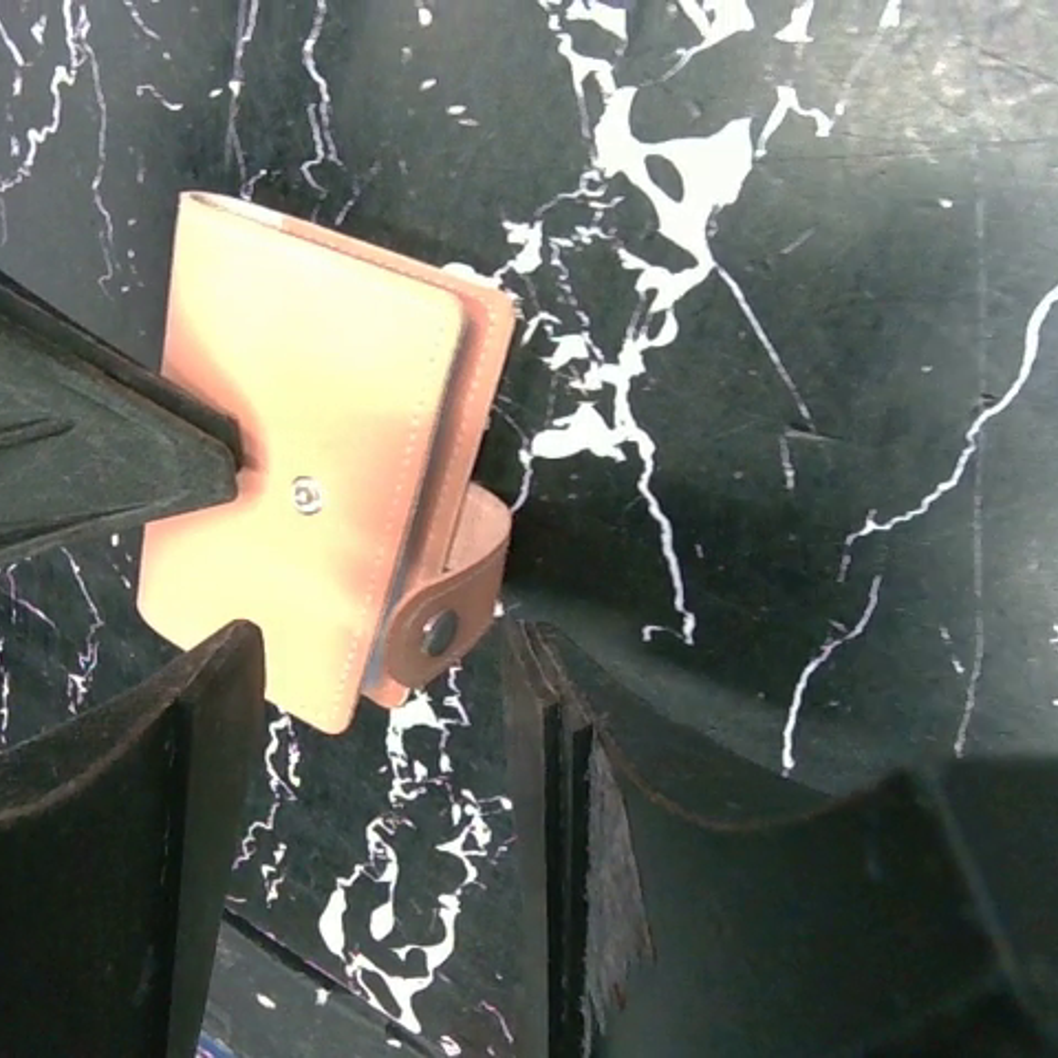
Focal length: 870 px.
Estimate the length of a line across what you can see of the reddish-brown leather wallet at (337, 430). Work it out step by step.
Actual size ≈ 10.6 cm
Endpoints: (307, 722), (357, 244)
Size in pixels = sqrt((357 - 307)^2 + (722 - 244)^2) = 481 px
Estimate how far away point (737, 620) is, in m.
0.169
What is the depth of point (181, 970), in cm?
9.4
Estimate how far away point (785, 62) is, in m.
0.137
